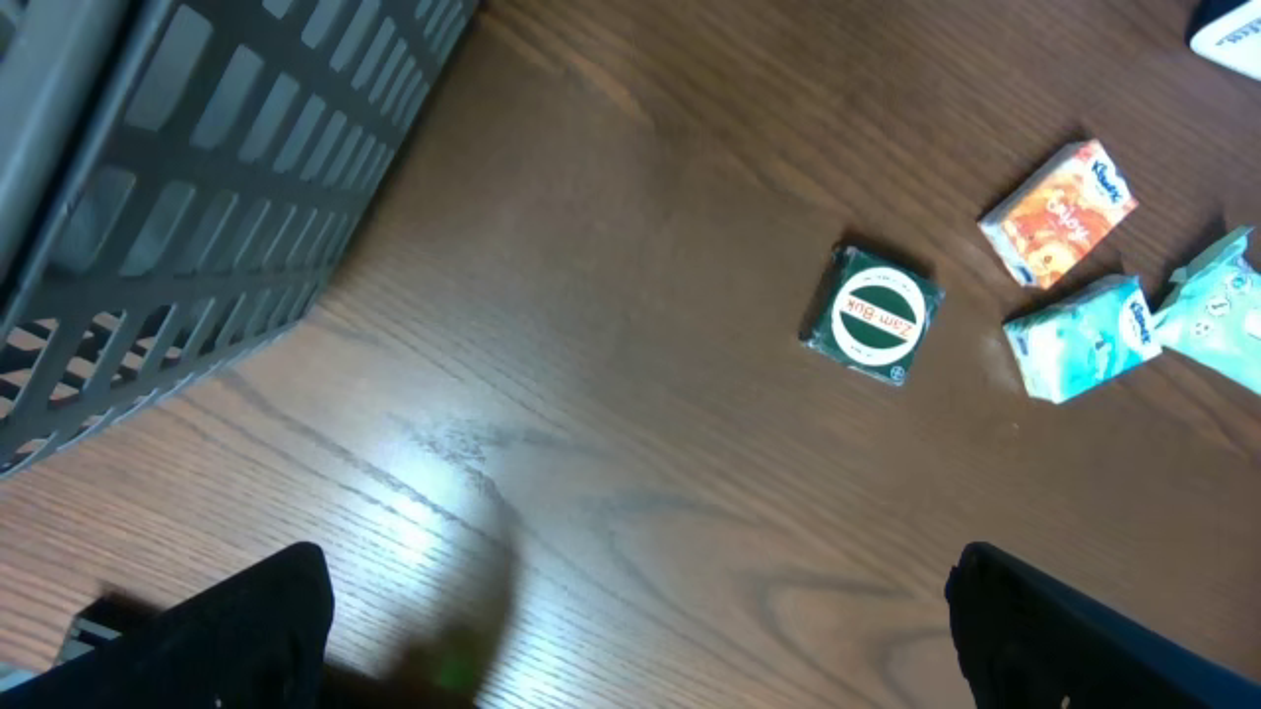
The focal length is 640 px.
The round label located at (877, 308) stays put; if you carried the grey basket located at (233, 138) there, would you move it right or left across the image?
right
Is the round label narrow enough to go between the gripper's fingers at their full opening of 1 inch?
nope
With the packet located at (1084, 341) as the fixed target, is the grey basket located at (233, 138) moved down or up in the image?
down
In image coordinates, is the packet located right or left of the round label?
right
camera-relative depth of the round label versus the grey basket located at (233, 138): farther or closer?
farther
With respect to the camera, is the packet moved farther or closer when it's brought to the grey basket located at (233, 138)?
closer
